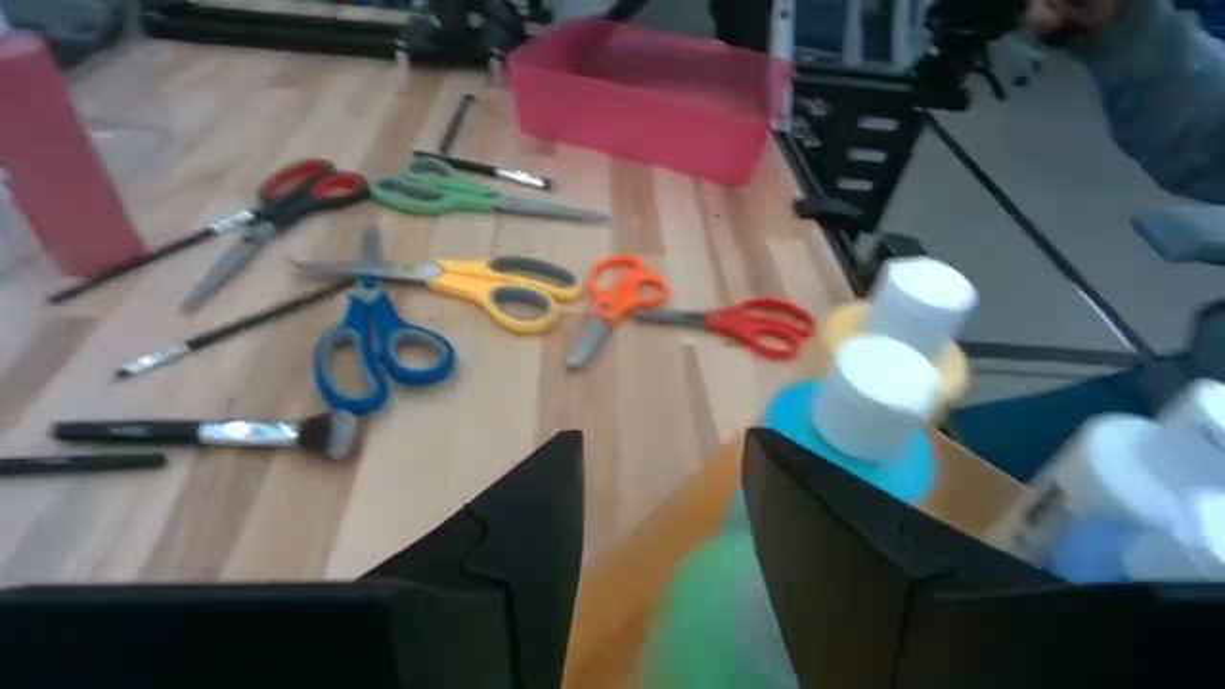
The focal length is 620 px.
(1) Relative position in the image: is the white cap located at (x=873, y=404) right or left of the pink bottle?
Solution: Right
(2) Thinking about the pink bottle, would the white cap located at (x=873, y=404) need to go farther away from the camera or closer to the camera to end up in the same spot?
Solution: Farther
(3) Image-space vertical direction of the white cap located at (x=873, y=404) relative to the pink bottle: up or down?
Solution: Down
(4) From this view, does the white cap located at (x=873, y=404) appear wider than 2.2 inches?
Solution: No
